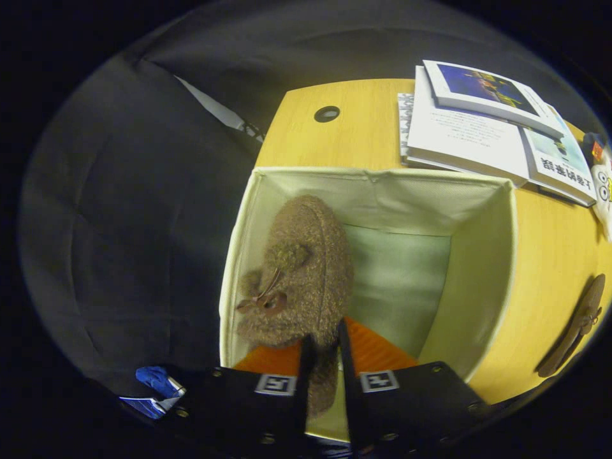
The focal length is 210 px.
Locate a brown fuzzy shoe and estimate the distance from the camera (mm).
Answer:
[305, 268], 135 mm

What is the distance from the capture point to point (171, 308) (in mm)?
564

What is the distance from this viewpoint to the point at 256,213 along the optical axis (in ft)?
0.540

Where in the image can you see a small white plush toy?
(607, 191)

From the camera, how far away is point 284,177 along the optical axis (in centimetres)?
16.3

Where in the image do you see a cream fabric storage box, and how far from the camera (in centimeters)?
(484, 254), 11.9 centimeters

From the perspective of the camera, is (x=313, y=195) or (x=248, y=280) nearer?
(x=248, y=280)

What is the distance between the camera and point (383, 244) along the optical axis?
28.0 cm

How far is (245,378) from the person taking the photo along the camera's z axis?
0.061 metres

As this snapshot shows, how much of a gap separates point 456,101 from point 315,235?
0.290 meters

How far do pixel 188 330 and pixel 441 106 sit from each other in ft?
3.220

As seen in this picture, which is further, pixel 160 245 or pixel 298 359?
pixel 160 245

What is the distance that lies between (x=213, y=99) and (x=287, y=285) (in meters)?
0.829

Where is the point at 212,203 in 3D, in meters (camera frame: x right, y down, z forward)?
(-0.334, -0.110, 0.691)

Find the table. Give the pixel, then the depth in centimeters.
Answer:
(324, 138), 37.9 centimeters

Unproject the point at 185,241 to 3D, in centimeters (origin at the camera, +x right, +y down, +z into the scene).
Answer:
(-40.3, 4.3, 61.8)

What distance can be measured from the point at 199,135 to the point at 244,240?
0.659 m

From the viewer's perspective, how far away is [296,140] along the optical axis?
1.355 feet

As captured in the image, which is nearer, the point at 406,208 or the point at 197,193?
the point at 406,208

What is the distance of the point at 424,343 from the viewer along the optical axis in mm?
209

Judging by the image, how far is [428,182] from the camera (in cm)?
11.7
